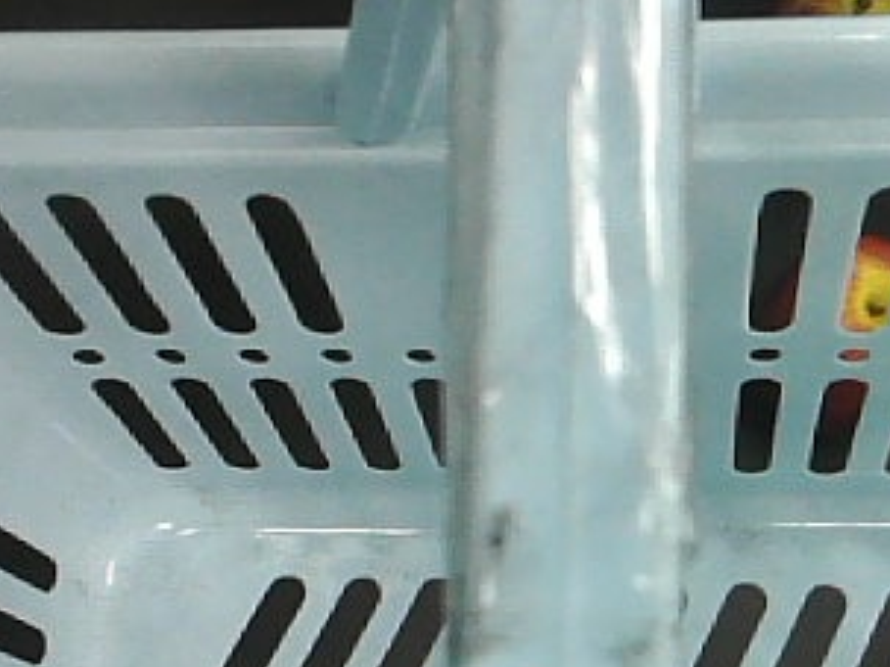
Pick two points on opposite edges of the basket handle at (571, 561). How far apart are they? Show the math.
Real size ~ 1.3 cm
Edge pixels: (453, 559), (679, 563)
Size in the image = sqrt((679 - 453)**2 + (563 - 559)**2) = 226 px
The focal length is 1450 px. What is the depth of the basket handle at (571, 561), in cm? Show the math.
Distance = focal length * real size / size in the image = 1450 * 1.3 / 226 = 8.3 cm
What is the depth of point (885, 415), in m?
0.29
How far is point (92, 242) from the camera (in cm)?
25.6
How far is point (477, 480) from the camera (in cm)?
8.6
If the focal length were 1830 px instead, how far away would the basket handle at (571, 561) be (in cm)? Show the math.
Distance = focal length * real size / size in the image = 1830 * 1.3 / 226 = 10.5 cm
